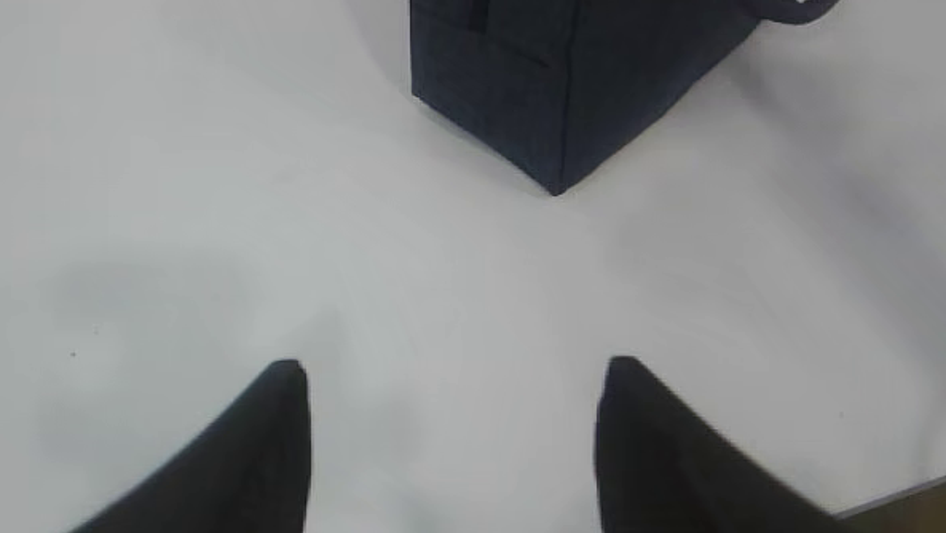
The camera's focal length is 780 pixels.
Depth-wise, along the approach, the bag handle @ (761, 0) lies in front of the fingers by 0.255 metres.
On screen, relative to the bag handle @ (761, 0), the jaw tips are lower.
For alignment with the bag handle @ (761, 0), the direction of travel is right.
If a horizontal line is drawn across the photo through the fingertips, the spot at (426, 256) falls above it.
